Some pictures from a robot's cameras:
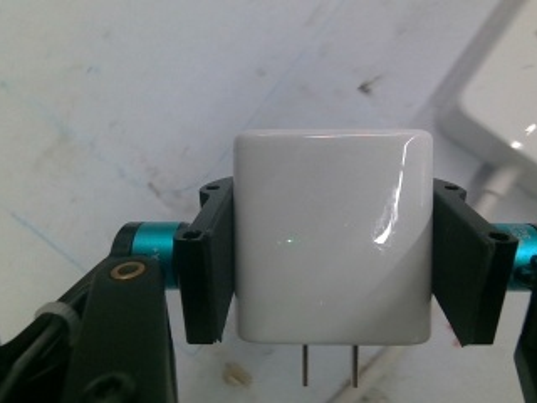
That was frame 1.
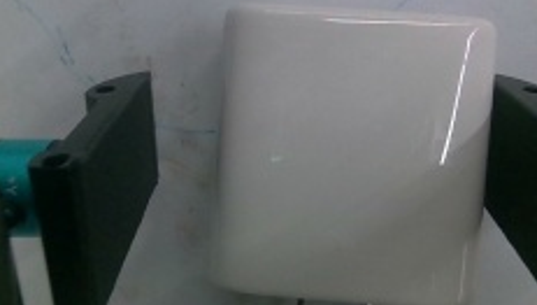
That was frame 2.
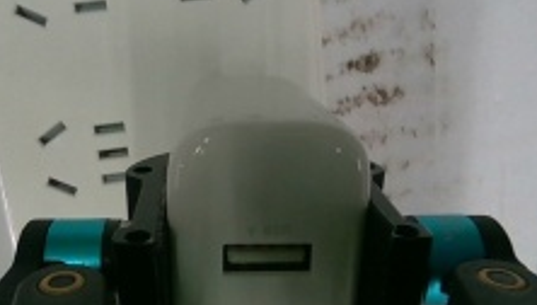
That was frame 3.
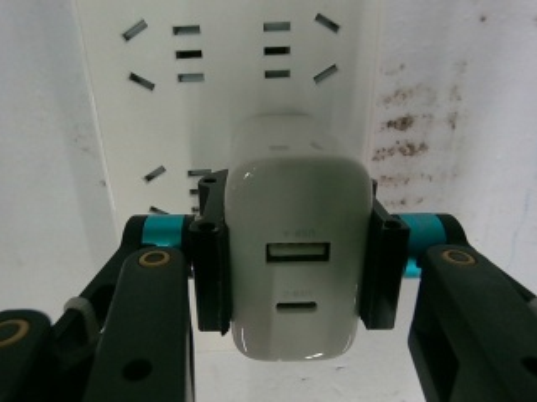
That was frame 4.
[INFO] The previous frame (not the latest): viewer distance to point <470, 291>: 7 centimetres
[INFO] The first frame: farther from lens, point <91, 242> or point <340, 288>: point <91, 242>
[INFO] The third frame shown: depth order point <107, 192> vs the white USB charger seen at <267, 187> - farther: point <107, 192>
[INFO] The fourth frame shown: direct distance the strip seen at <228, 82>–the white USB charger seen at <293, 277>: 6 centimetres
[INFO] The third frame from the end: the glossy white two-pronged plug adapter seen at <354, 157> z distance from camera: 8 centimetres
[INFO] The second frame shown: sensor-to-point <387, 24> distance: 8 centimetres
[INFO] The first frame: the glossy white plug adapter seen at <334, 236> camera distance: 9 centimetres
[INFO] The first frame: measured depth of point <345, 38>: 20 centimetres
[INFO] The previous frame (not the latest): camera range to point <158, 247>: 8 centimetres
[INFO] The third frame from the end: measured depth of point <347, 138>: 8 centimetres
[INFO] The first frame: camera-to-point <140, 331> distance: 6 centimetres
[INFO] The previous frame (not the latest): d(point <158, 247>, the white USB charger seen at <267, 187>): 2 centimetres
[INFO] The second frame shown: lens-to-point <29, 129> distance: 11 centimetres
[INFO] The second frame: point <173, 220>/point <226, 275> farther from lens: point <173, 220>
